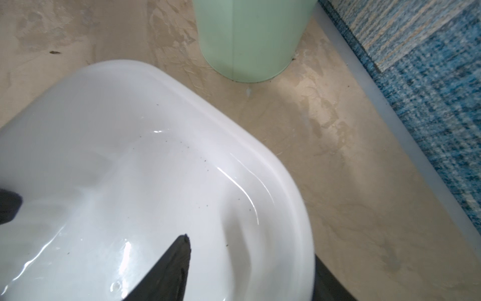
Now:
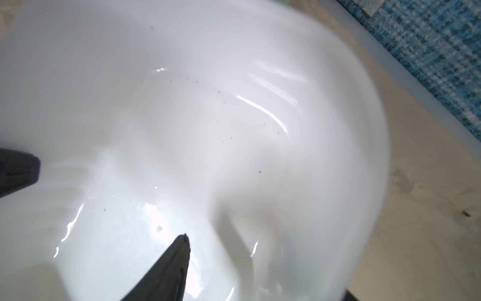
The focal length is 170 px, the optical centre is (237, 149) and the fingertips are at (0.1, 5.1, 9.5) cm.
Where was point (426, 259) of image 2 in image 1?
out of view
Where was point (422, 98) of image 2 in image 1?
[422, 167]
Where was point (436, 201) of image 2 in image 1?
[424, 290]
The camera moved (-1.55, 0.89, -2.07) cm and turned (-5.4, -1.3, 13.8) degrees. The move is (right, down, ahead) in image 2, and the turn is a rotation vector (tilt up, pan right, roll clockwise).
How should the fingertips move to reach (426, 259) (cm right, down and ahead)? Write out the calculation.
In image 1: out of view, so can't triangulate
Depth ≈ 16.5 cm
Right of the camera ≈ 18.5 cm
Down from the camera ≈ 10.1 cm
Offset = (right, down, depth) - fingertips = (18.5, 10.1, 16.5) - (0.1, 5.1, 9.5) = (18.4, 5.0, 7.0) cm
Between the fingers? no
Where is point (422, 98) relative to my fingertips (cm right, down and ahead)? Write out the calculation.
In image 1: (422, 167)
Lens distortion: small
Corrected for the turn = (422, 167) rotated by (5.4, 1.3, -13.8) degrees = (429, 105)
Disparity in x = 429 - 422 = 7 px, too small to triangulate
Depth ≈ 19.4 cm
Right of the camera ≈ 21.3 cm
Down from the camera ≈ -5.5 cm
Offset = (right, down, depth) - fingertips = (21.3, -5.5, 19.4) - (0.1, 5.1, 9.5) = (21.2, -10.6, 9.9) cm
Between the fingers? no
